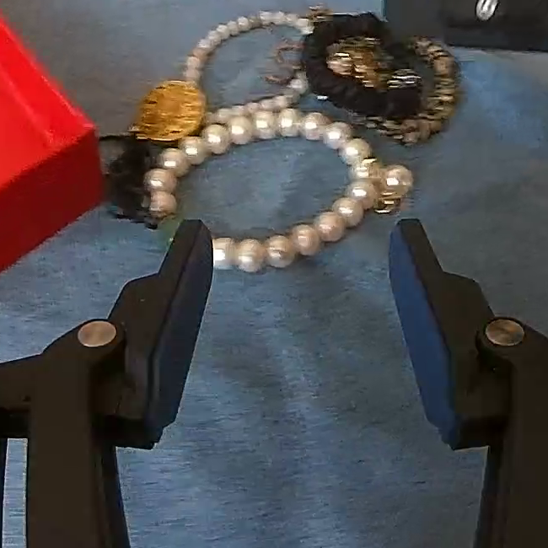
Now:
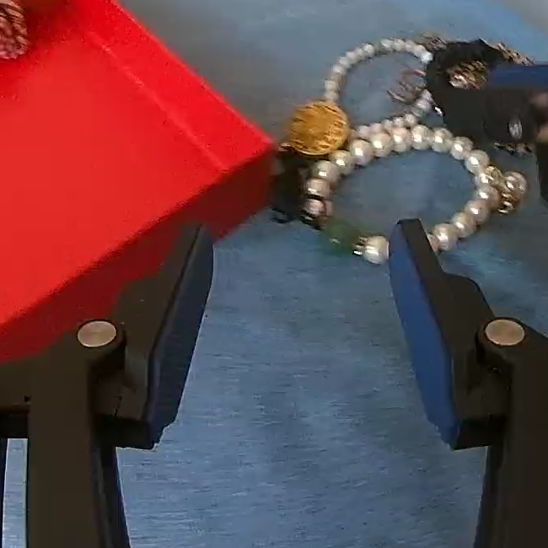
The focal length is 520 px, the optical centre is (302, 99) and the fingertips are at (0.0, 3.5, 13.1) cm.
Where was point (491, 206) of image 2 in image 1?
[366, 205]
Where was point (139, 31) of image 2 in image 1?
out of view
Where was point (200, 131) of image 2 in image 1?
[40, 112]
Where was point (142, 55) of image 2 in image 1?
out of view
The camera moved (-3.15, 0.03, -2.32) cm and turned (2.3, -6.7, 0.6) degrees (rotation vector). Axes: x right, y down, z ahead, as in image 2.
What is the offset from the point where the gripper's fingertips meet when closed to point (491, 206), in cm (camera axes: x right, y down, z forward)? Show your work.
Same point in image 1: (366, 205)
Lens distortion: too large to triangulate
Depth: about 18.6 cm
Right of the camera: about 7.2 cm
Down from the camera: about 4.1 cm
From the fingertips = (right, down, depth) - fingertips = (7.2, 4.1, 18.6) - (0.0, 3.5, 13.1) = (7.2, 0.6, 5.5) cm
Between the fingers? no
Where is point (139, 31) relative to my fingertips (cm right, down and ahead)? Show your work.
Same point in image 1: out of view, so can't triangulate
Depth: about 19.4 cm
Right of the camera: about -6.3 cm
Down from the camera: about -2.7 cm
From the fingertips = (right, down, depth) - fingertips = (-6.3, -2.7, 19.4) - (0.0, 3.5, 13.1) = (-6.3, -6.2, 6.3) cm
Between the fingers? no
